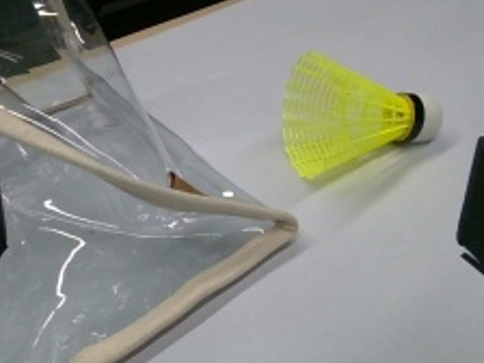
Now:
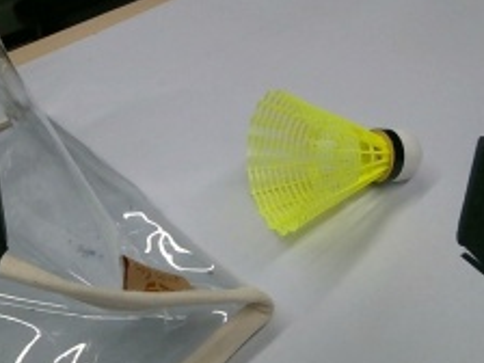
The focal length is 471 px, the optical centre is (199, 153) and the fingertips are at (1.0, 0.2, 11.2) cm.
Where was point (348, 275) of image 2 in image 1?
[367, 211]
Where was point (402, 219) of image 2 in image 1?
[421, 171]
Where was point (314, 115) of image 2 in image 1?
[343, 78]
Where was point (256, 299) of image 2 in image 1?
[282, 216]
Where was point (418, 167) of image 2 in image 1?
[438, 131]
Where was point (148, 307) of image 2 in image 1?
[190, 206]
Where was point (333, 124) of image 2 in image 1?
[360, 85]
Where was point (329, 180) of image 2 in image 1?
[353, 134]
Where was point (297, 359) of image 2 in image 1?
[317, 267]
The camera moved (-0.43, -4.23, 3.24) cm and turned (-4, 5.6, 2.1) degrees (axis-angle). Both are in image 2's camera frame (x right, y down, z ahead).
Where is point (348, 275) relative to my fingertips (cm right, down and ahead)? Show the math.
Match in image 1: (367, 211)
Lens distortion: small
Corrected for the turn = (367, 211) rotated by (4, -5.6, -2.1) degrees = (317, 171)
Parallax in y = 171 − 275 = -104 px
Pixels from centre = 171 − 153 = 18 px
Depth = (focal length × move down − pixels from centre × move ahead) ÷ parallax = (471 × (-4.23) − 18 × 3.24) ÷ (-104) = (-1992.33 − 58.32) ÷ (-104) = -2050.65 ÷ (-104) = 19.7 cm
Right of the camera = (x − centre x) × depth ÷ focal length = (348 − 199) × 19.7 ÷ 471 = 6.2 cm
Down from the camera = (y − centre y) × depth ÷ focal length = (275 − 153) × 19.7 ÷ 471 = 5.1 cm
From the fingertips = (right, down, depth) − fingertips = (6.2, 5.1, 19.7) − (1.0, 0.2, 11.2) = (5.2, 4.9, 8.5) cm
If I closed now, would that point be between the fingertips? no
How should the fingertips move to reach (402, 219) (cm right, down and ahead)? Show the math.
Match in image 1: (421, 171)
Lens distortion: small
Corrected for the turn = (421, 171) rotated by (4, -5.6, -2.1) degrees = (367, 131)
Parallax in y = 131 − 219 = -88 px
Pixels from centre = 131 − 153 = -22 px
Depth = (focal length × move down − pixels from centre × move ahead) ÷ parallax = (471 × (-4.23) − (-22) × 3.24) ÷ (-88) = (-1992.33 − (-71.28)) ÷ (-88) = -1921.05 ÷ (-88) = 21.8 cm
Right of the camera = (x − centre x) × depth ÷ focal length = (402 − 199) × 21.8 ÷ 471 = 9.4 cm
Down from the camera = (y − centre y) × depth ÷ focal length = (219 − 153) × 21.8 ÷ 471 = 3.1 cm
From the fingertips = (right, down, depth) − fingertips = (9.4, 3.1, 21.8) − (1.0, 0.2, 11.2) = (8.4, 2.9, 10.6) cm
If I closed now, would that point be between the fingertips? no
